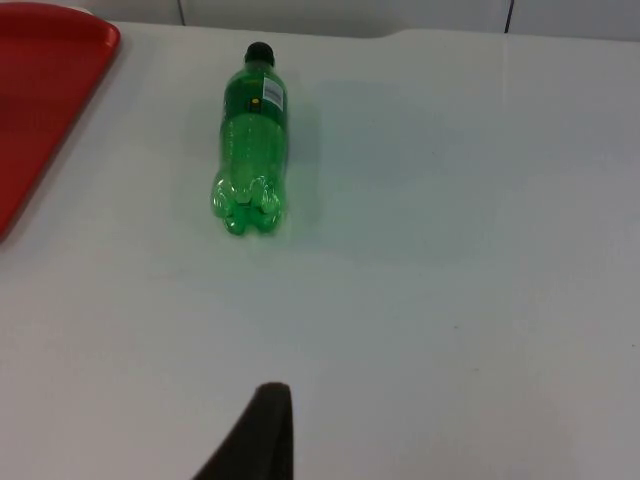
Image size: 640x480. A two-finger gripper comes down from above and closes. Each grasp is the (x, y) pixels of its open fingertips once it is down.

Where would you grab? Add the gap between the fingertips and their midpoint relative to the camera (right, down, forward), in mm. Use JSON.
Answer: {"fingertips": [[210, 147], [298, 145]], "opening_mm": 80, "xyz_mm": [-59, -101, 554]}

